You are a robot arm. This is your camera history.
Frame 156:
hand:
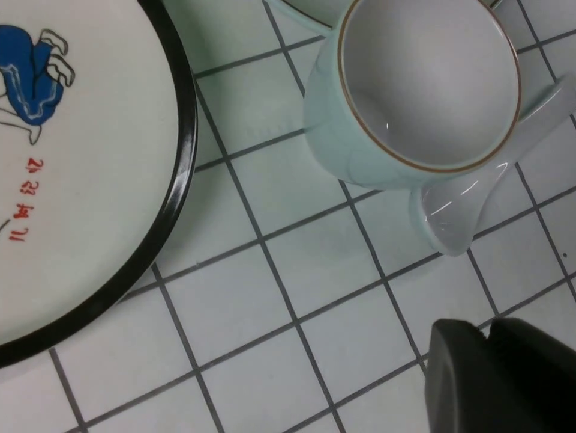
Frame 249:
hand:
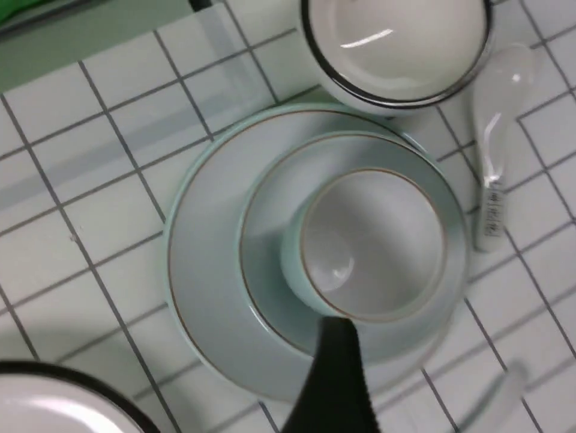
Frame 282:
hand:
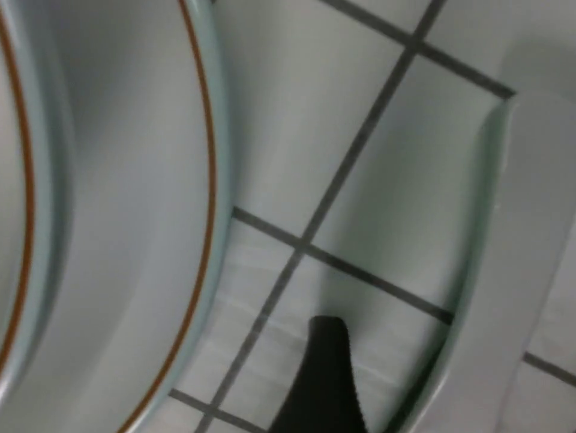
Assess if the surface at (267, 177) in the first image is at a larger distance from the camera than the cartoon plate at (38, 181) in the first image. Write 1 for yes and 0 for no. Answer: 1
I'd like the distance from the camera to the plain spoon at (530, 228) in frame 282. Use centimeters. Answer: 10.9 cm
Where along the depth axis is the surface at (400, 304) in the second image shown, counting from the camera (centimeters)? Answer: 28.7 cm
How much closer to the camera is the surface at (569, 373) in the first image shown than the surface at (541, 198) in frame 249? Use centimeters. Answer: 26.6 cm
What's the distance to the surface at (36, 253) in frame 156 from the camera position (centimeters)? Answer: 20.6 cm
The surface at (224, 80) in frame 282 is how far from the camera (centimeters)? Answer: 9.9 cm
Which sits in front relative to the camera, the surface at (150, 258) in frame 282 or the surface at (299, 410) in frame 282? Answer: The surface at (299, 410) in frame 282
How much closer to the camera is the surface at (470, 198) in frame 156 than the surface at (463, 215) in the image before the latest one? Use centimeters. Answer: 4.6 cm
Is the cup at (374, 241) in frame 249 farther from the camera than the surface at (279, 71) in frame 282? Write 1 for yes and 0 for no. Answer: 1
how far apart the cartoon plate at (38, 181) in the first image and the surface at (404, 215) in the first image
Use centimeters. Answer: 16.2 cm
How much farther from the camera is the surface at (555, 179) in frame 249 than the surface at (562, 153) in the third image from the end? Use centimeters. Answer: 6.7 cm
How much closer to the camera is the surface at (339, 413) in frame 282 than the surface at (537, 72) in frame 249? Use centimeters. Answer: 28.8 cm
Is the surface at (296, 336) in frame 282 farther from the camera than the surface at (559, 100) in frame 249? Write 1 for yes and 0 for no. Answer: 0
